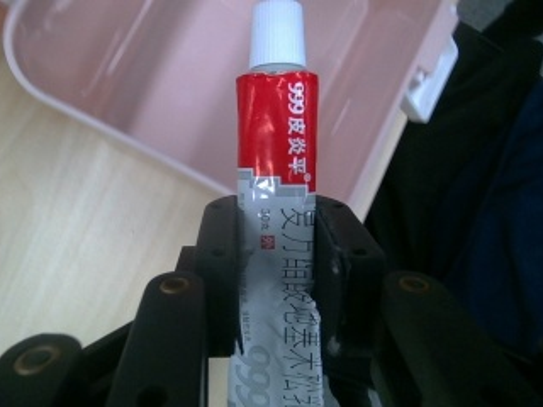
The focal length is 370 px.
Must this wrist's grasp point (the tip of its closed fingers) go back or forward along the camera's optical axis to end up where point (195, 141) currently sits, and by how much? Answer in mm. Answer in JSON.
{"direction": "forward", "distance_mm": 159}

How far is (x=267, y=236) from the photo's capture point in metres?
0.10

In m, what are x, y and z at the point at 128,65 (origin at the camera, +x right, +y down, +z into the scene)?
(-0.105, -0.101, 0.259)

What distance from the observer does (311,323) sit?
0.313 ft

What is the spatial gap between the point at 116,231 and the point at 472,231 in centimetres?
32.0

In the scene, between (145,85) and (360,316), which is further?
(145,85)

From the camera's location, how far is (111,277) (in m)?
0.26

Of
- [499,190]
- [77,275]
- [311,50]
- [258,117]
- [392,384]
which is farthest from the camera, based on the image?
[499,190]

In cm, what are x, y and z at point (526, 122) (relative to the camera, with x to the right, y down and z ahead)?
(25.4, -8.1, 39.0)

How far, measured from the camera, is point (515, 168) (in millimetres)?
371

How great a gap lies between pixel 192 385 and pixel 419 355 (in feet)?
0.12

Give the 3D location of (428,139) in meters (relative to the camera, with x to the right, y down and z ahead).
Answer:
(0.155, -0.064, 0.382)

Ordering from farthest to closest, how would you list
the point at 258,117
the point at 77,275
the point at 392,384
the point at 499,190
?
the point at 499,190 → the point at 77,275 → the point at 258,117 → the point at 392,384

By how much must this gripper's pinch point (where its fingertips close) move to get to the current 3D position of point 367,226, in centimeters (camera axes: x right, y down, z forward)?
(10.1, 1.7, 28.8)

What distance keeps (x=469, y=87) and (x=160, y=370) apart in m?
0.42

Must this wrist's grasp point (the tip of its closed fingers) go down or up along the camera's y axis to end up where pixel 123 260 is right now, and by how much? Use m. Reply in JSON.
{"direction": "down", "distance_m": 0.034}

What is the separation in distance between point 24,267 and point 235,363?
0.721 feet

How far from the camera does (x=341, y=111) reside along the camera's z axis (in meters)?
0.29

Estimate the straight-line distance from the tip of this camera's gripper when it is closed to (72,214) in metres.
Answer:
0.20

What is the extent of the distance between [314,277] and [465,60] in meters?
0.39

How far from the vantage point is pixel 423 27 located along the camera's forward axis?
192 millimetres

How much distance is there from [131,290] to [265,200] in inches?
8.09

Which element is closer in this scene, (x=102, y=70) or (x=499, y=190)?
(x=102, y=70)

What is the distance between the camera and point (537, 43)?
40.1 cm

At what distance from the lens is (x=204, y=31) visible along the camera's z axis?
0.27 m

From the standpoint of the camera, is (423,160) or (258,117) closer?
(258,117)

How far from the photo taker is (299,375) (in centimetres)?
9.4
